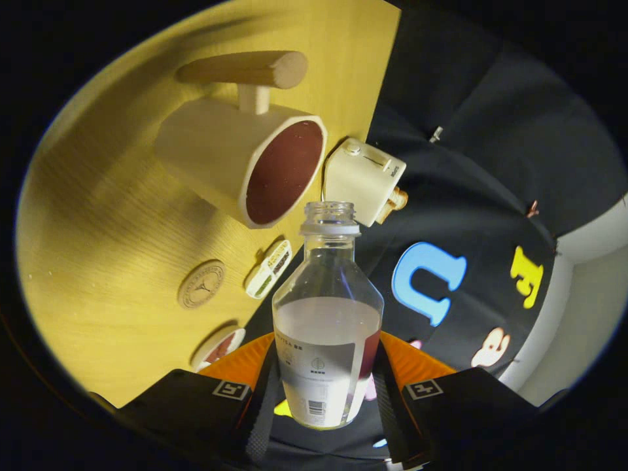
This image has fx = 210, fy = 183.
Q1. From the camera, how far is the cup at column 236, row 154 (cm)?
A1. 8.5 centimeters.

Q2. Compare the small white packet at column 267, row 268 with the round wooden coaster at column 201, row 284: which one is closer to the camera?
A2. The round wooden coaster.

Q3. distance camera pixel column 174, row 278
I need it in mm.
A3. 200 millimeters.

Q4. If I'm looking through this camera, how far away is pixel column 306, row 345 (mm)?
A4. 88 millimeters.

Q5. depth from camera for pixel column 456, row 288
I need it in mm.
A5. 703 millimeters.

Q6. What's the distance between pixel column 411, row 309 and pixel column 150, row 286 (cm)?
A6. 77.4 centimeters.

